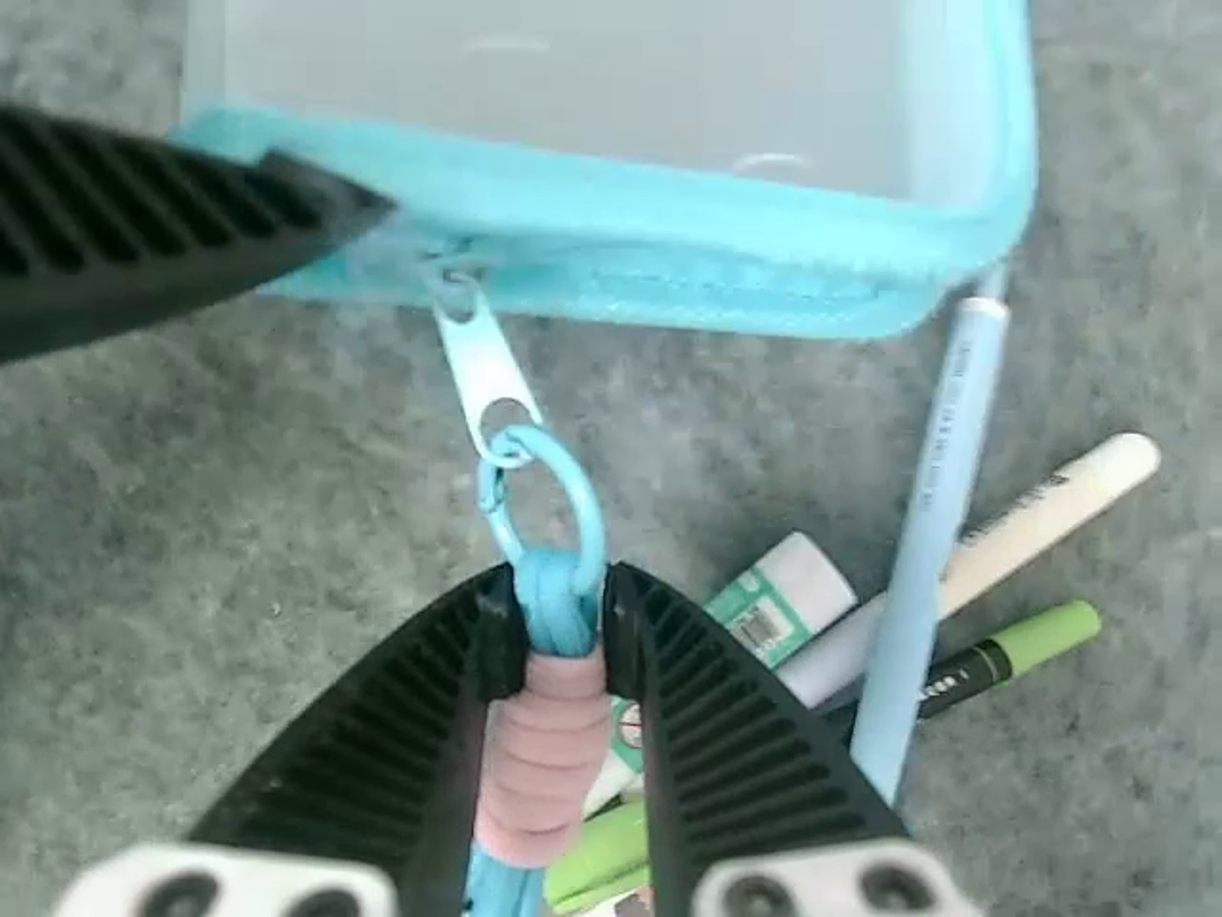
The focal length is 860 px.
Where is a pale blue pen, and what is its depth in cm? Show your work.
Location: (902, 650)
Endpoints: (899, 539), (949, 552)
Apparent span = √((949 - 899)² + (552 - 539)²) = 52 px
Actual span ≈ 1.1 cm
Depth = focal length × actual span / apparent span = 860 × 1.1 / 52 = 18.2 cm
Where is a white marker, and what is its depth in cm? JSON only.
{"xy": [1093, 482], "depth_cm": 19.5}
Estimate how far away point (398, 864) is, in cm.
8.1
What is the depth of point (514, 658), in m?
0.12
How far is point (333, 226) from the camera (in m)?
0.12
